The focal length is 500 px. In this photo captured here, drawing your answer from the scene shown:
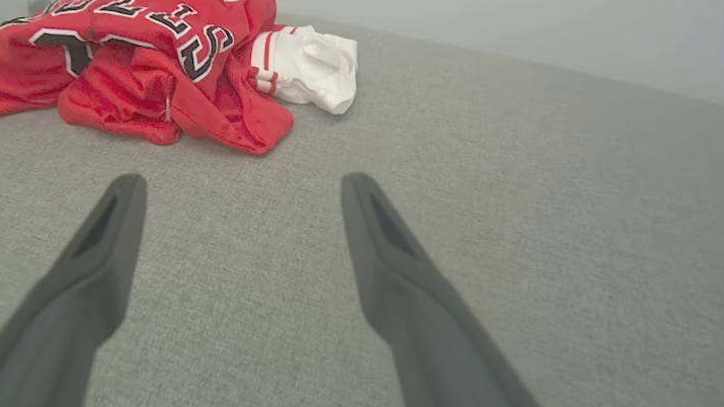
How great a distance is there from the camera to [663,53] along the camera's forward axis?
687mm

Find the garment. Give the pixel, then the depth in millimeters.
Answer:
(140, 60), 268 millimeters

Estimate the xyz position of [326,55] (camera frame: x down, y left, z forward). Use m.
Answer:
(-0.114, 0.027, 0.376)

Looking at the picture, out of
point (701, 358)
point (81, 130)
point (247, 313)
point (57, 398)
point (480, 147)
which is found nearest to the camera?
point (57, 398)

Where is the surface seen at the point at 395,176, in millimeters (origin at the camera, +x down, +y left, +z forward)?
(-16, -19, 304)

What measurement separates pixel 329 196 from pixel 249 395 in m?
0.117

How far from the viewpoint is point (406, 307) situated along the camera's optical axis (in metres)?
0.075

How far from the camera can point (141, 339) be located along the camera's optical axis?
0.206 meters

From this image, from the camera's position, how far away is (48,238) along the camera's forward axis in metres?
0.229

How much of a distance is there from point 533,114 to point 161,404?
32.4 centimetres

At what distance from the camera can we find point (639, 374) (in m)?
0.240

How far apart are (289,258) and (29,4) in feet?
2.667

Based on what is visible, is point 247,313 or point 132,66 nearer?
point 247,313

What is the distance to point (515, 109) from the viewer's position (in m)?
0.396

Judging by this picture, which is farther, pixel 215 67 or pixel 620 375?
pixel 215 67

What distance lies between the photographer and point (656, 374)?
0.242 meters

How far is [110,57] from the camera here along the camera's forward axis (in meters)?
0.279

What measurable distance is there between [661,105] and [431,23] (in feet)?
1.113
